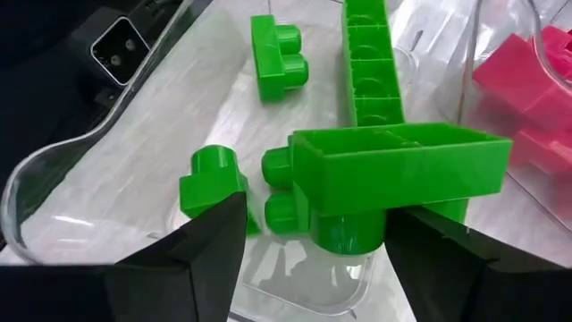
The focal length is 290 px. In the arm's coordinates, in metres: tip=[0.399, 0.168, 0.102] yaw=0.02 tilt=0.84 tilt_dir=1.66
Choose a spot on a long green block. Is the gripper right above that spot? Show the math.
Long green block: at (392, 177)
Spot straight below the gripper: (313, 208)
Error right in the picture ≈ 0.022 m
Error up in the picture ≈ -0.001 m
Picture right, in the arm's axes = (cos(yaw), sin(yaw)) = (cos(0.02), sin(0.02)) = (1.000, 0.020)
Picture up, in the arm's axes = (-sin(yaw), cos(yaw)) = (-0.020, 1.000)
Move = error right * picture right + error up * picture up = 0.022 * (1.000, 0.020) + (-0.001) * (-0.020, 1.000) = (0.022, -0.001) m
New position = tip + move = (0.399, 0.168) + (0.022, -0.001) = (0.421, 0.167) m
Distance to move = sqrt(0.022^2 + (-0.001)^2) = 0.022 m
Lined up (within 0.02 m)? 0.022 >= 0.02, so no
